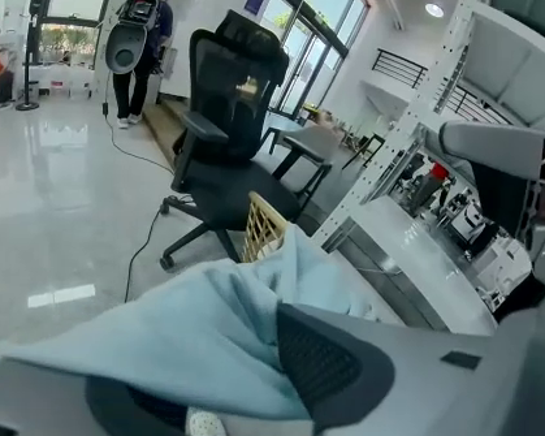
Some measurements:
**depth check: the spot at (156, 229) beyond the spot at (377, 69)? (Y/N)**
N

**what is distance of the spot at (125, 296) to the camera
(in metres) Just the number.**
0.645

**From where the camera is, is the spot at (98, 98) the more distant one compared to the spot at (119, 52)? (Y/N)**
Y

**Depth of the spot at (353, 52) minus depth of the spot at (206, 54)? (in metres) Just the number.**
3.810

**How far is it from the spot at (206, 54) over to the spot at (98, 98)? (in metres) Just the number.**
2.285

